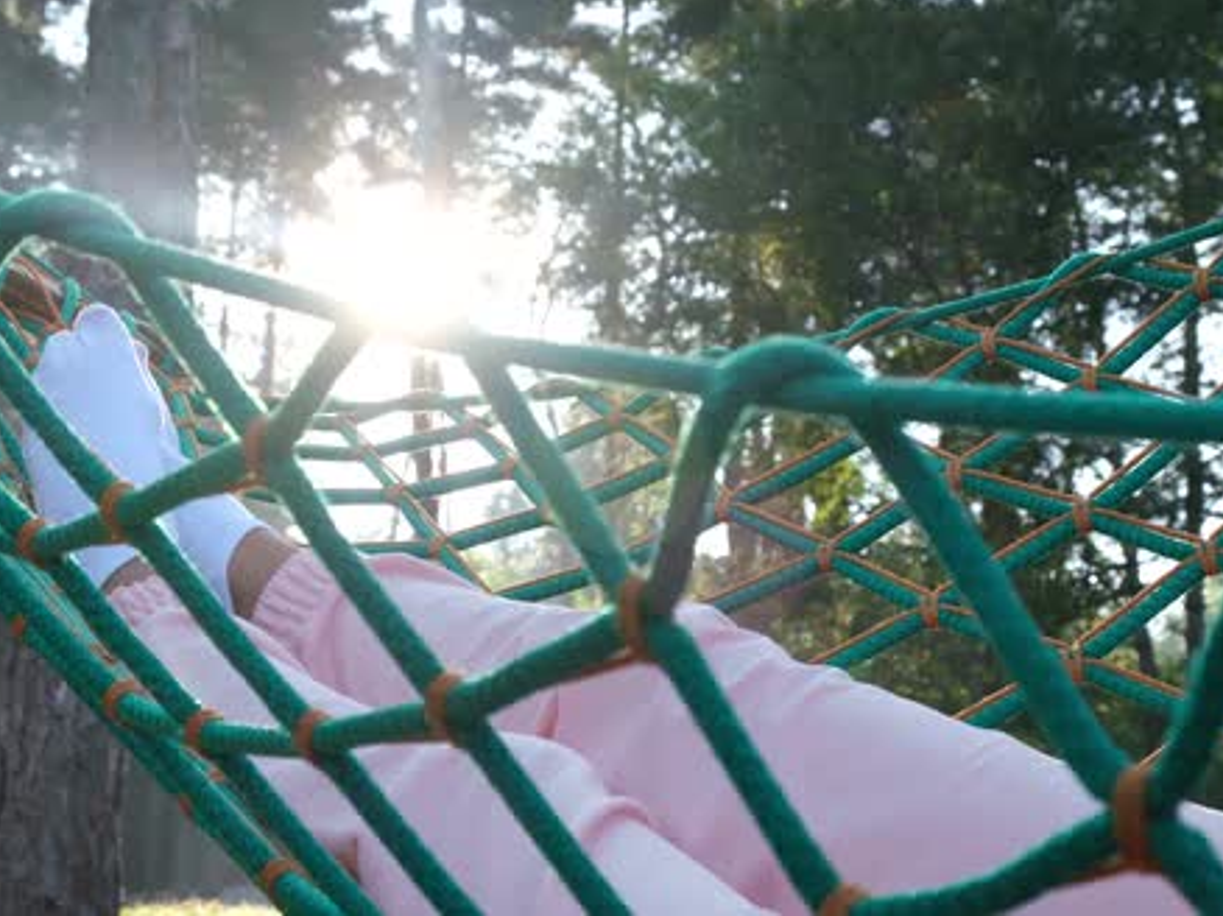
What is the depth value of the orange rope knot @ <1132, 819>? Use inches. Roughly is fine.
around 30 inches

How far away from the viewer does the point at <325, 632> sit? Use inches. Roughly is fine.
around 39 inches

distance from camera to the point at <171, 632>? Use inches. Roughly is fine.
around 38 inches

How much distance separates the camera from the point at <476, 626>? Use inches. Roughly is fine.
around 38 inches

